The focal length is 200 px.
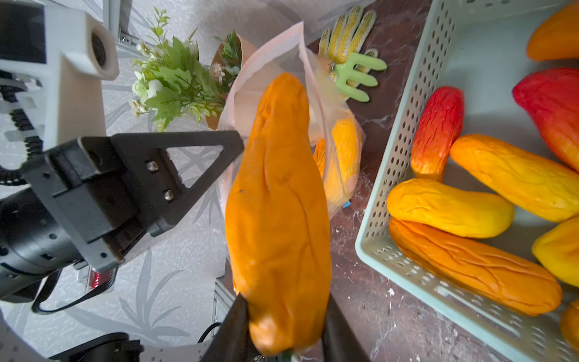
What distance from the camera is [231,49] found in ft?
1.385

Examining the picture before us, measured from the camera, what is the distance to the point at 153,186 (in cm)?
13.5

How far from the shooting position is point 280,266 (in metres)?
0.077

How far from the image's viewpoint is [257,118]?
0.104 metres

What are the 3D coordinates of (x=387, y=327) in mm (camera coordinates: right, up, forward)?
(168, -217, 326)

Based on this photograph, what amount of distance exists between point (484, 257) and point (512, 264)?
20mm

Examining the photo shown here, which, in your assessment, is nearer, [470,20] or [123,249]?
[123,249]

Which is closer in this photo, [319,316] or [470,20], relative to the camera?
[319,316]

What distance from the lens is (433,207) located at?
24.6cm

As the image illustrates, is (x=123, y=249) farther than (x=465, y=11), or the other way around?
(x=465, y=11)

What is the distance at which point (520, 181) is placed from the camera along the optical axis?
0.661 ft

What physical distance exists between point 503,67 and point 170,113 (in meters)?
0.524

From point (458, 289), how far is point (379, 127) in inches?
9.54

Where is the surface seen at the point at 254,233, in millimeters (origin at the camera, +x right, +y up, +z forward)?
(-12, -19, 81)

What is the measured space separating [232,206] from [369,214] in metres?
0.235

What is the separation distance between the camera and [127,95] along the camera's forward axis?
24.36 inches

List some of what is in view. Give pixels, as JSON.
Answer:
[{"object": "clear zip-top bag", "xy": [270, 69]}, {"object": "long orange mango", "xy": [278, 204]}]

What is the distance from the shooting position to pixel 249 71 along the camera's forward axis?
0.484 feet
